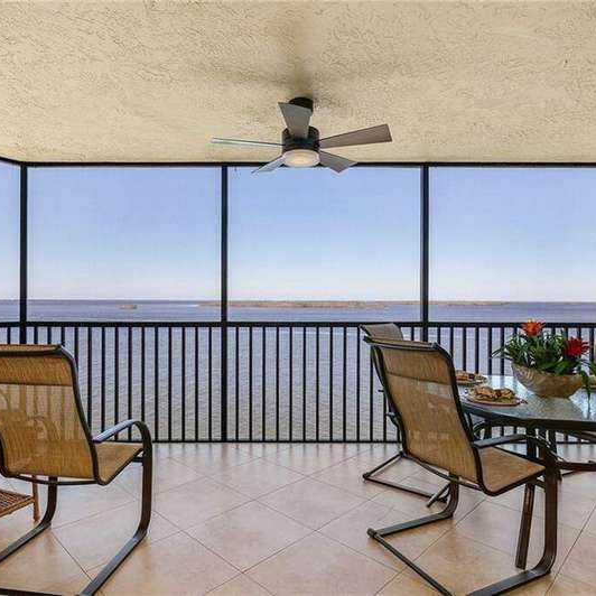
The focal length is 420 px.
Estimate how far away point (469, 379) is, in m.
2.494
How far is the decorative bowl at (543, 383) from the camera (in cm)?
212.9
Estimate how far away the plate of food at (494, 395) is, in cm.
204.3
